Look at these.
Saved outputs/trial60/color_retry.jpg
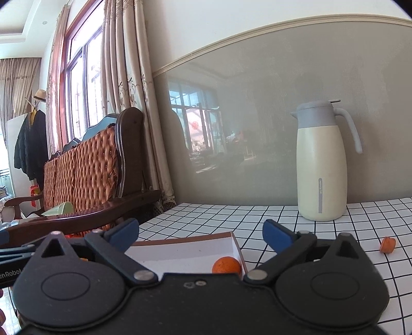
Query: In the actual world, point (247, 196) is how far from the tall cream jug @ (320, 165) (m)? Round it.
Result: 0.30 m
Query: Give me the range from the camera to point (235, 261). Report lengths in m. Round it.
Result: 0.25 m
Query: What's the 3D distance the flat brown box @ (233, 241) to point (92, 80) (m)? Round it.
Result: 1.63 m
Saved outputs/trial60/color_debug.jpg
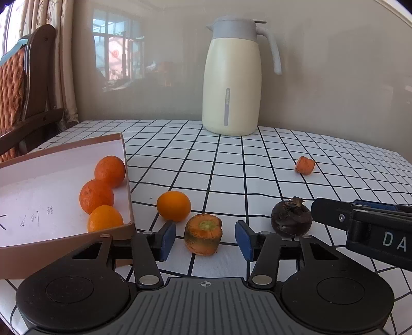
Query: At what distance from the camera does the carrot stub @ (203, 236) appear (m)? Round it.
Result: 0.14 m
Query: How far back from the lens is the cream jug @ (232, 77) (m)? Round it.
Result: 0.34 m
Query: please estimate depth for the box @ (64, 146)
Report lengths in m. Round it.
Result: 0.25 m
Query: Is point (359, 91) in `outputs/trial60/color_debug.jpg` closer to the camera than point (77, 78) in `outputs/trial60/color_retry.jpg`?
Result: yep
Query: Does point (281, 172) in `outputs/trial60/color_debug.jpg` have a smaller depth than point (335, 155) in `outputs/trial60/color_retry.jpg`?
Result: yep
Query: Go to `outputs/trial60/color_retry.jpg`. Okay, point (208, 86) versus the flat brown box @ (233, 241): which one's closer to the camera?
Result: the flat brown box @ (233, 241)
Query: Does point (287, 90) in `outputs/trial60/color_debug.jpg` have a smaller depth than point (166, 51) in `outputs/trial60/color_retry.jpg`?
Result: yep
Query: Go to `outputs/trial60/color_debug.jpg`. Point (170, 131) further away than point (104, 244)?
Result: yep
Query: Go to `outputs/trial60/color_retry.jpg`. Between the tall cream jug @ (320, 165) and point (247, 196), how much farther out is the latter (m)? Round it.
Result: 0.26 m
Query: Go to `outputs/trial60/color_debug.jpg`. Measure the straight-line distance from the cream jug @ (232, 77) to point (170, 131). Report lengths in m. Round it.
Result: 0.18 m
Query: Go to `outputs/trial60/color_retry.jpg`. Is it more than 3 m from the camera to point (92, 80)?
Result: nope
